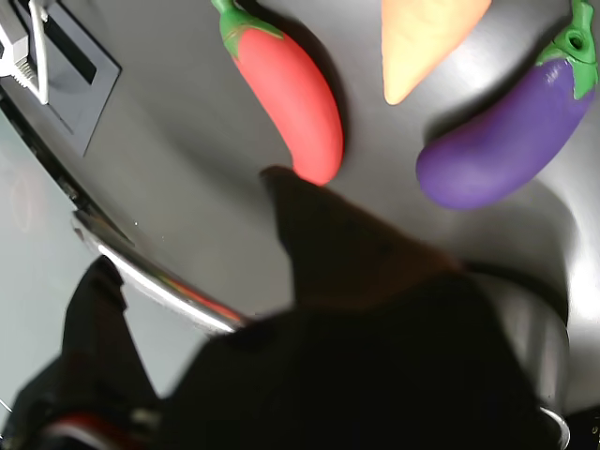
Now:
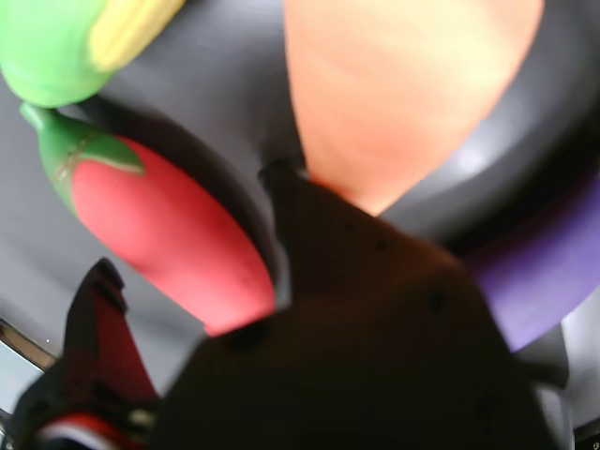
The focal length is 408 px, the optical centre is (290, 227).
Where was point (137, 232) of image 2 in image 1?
[273, 70]
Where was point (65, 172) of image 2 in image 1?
[235, 33]
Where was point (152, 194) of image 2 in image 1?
[286, 51]
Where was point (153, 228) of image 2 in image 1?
[282, 69]
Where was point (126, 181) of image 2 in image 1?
[273, 41]
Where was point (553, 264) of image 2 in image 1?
[513, 117]
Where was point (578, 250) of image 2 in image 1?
[528, 109]
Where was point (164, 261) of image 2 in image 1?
[284, 91]
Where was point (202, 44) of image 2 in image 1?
out of view
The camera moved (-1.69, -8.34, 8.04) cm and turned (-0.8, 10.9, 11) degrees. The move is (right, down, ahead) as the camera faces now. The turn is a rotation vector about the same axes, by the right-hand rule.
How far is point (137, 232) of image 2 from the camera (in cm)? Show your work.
Same point in image 1: (273, 70)
Lens distortion: too large to triangulate
Depth ≈ 12.0 cm
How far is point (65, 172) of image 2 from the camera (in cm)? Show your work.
Same point in image 1: (235, 33)
Lens distortion: too large to triangulate
Depth ≈ 11.1 cm
